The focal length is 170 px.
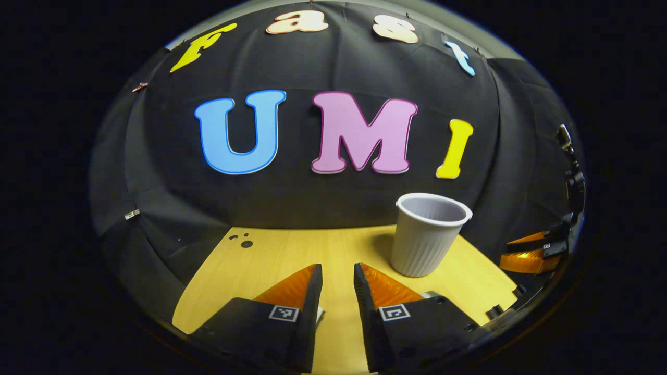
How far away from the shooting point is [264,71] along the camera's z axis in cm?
30.4

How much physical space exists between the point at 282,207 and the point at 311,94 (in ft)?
1.24

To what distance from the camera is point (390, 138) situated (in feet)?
1.34

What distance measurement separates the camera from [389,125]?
393 mm

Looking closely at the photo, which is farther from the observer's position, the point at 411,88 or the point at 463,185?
the point at 463,185

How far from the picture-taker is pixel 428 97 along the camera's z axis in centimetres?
36.2

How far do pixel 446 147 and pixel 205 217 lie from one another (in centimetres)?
90.6

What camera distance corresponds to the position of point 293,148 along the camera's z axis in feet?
1.35

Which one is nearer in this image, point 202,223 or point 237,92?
point 237,92

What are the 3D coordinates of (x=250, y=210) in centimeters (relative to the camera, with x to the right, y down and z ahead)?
(-26.7, 7.5, 49.3)

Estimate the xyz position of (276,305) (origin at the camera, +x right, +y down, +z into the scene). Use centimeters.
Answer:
(-2.9, 6.7, 6.2)

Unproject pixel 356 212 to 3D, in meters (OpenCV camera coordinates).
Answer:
(0.075, 0.080, 0.515)

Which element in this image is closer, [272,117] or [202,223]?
[272,117]

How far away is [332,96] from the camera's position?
35.3 cm

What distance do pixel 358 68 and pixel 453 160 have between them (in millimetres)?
439

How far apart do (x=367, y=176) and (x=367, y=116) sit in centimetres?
19.0

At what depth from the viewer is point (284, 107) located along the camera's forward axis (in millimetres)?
361

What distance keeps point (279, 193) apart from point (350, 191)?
21.0 centimetres

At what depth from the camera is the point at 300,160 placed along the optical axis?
429 millimetres

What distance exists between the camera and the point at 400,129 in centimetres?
40.1

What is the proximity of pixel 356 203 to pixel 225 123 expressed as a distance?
0.47 m
